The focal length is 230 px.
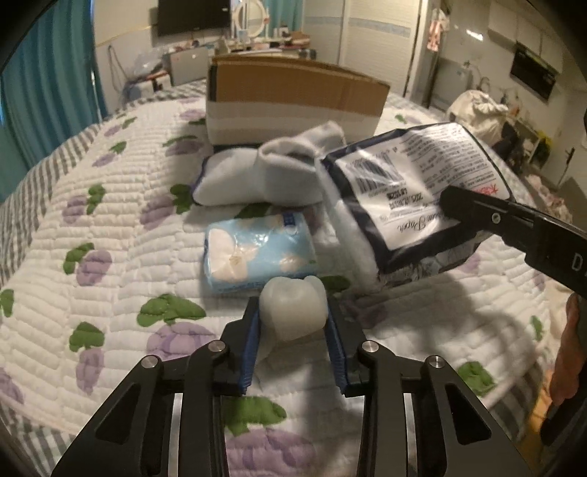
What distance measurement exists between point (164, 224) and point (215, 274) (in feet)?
0.315

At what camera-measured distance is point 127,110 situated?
322 mm

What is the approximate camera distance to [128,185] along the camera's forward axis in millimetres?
210

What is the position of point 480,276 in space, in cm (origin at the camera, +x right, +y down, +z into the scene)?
(16.7, 2.6, 14.7)

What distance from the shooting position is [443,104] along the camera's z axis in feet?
7.007

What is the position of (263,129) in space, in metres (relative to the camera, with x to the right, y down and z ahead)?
(-0.028, -0.122, 0.212)

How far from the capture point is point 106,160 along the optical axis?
0.232 metres

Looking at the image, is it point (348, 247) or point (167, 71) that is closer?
point (348, 247)

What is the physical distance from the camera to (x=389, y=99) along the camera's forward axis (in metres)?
0.461

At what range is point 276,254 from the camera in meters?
0.149

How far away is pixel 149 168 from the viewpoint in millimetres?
228

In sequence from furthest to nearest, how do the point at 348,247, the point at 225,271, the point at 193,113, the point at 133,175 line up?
the point at 193,113, the point at 133,175, the point at 225,271, the point at 348,247

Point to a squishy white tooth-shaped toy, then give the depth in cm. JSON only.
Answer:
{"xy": [294, 308], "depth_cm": 9.6}

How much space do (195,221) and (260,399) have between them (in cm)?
15.3

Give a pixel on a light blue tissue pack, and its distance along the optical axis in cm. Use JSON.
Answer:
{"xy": [256, 253], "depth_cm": 14.8}

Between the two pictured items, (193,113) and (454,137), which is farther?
(193,113)

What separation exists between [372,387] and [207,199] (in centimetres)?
17.8

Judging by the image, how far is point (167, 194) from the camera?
0.209m

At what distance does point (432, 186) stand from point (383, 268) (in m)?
0.059
